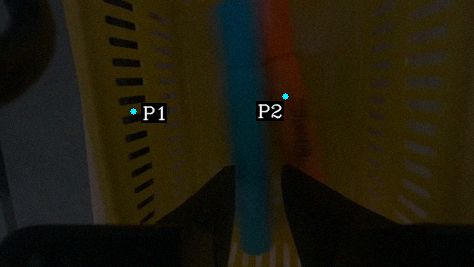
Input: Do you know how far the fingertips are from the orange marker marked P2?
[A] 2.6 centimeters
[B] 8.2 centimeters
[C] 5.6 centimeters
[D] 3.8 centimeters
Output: D
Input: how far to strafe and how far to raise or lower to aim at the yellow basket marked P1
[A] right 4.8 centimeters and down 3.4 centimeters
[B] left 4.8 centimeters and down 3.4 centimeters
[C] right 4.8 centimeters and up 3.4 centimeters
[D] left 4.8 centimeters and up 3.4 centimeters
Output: D
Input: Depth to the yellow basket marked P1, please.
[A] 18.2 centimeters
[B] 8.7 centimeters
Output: B
